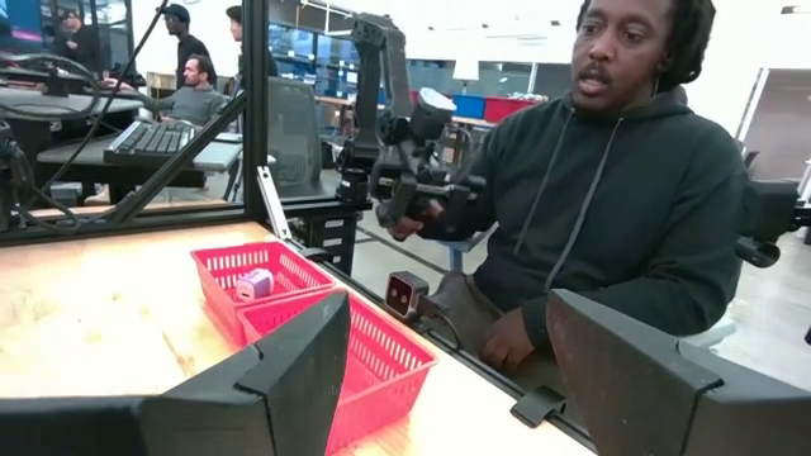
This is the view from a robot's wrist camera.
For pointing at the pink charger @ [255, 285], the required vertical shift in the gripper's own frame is down.
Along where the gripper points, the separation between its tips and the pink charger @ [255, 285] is 0.33 m.
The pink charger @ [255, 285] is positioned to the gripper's left.
